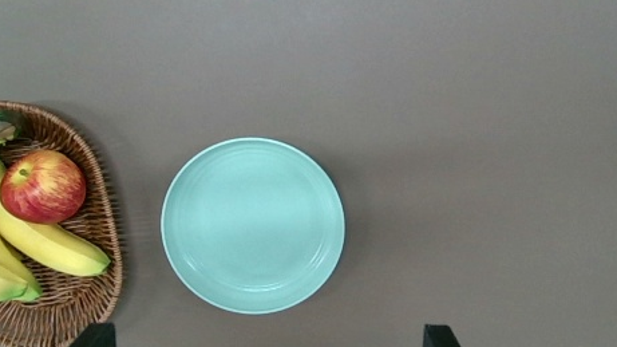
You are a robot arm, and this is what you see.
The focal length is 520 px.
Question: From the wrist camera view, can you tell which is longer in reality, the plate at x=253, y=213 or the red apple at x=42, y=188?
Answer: plate

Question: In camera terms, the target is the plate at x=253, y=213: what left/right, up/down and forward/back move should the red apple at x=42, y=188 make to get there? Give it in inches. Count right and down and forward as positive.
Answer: (7.8, 1.4, 3.2)

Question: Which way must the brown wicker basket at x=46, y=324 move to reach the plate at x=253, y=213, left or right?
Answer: right

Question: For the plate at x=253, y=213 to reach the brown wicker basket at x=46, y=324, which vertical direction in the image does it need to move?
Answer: down

